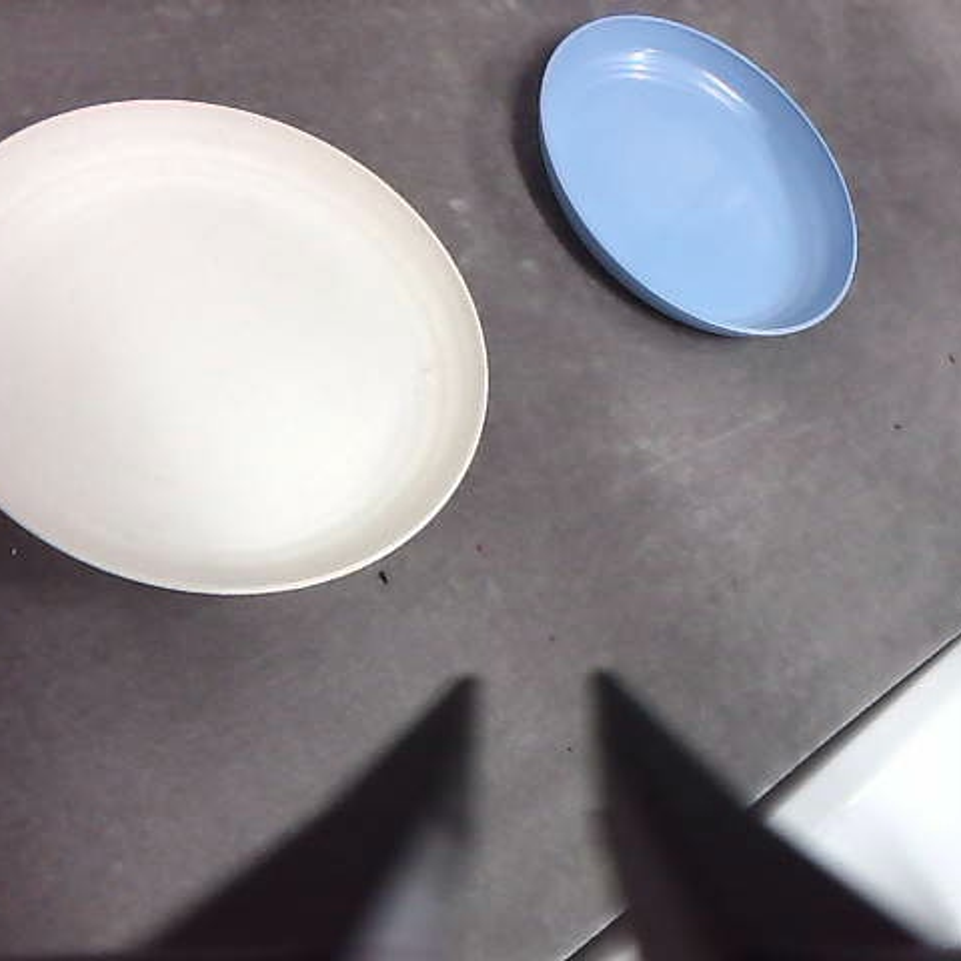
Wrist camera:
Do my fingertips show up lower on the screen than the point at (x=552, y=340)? yes
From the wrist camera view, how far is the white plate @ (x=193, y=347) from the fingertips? roughly 27.2 cm
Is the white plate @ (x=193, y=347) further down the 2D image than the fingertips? no
